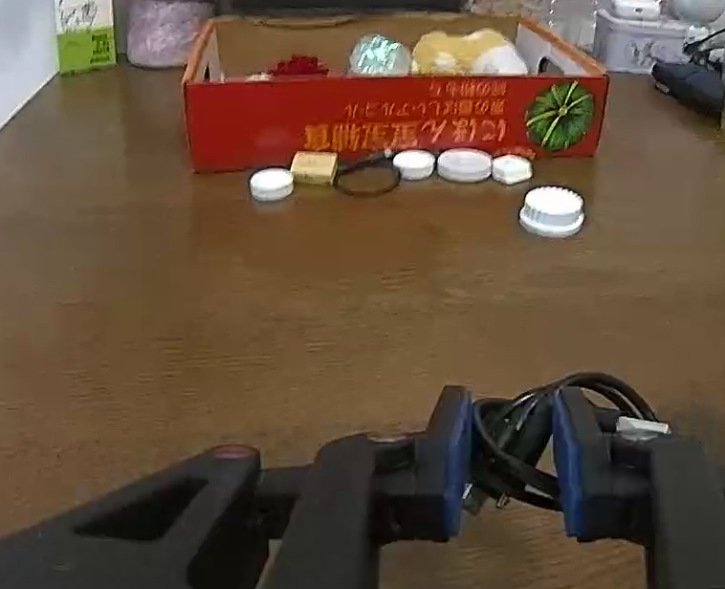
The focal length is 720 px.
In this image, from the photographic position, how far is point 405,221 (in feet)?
1.53

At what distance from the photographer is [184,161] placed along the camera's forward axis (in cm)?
55.1

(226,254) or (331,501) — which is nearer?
(331,501)

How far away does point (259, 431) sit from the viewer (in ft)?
1.01

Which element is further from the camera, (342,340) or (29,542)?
(342,340)

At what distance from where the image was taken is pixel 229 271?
0.42 metres

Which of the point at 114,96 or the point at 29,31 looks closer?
the point at 114,96

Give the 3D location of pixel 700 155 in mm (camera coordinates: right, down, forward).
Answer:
(295, -121, 569)

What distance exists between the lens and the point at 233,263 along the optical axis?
0.42 metres

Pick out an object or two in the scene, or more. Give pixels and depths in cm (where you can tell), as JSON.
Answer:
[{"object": "small tan block", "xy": [315, 167], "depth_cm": 50.7}, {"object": "red cardboard box", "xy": [395, 123], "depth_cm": 52.3}, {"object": "brown wooden table", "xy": [136, 307], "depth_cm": 38.6}, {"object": "coiled black cable", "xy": [519, 431]}, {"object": "larger white ribbed lid", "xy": [553, 211], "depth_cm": 44.4}]

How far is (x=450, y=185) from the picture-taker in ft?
1.68

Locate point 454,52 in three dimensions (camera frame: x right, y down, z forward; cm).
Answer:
(8.6, -23.8, 66.9)

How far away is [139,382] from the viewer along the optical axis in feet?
1.10

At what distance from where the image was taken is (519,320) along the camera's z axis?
14.65 inches

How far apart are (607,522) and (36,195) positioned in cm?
51.3

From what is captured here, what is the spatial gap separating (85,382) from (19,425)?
1.64 inches

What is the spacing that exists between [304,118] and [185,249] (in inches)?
5.56

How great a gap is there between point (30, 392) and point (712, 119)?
2.165 ft
